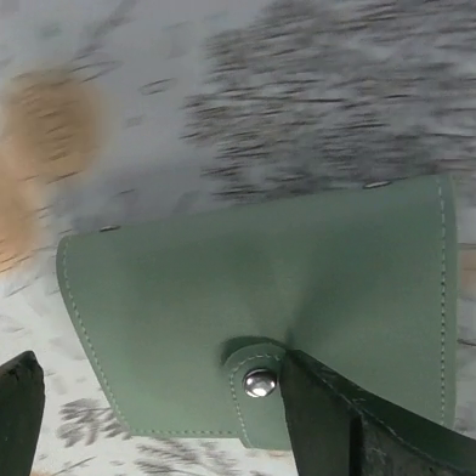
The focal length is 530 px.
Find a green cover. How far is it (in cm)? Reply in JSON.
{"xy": [316, 273], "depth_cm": 13.5}
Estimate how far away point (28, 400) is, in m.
0.132
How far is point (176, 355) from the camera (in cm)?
16.0
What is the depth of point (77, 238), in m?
0.153
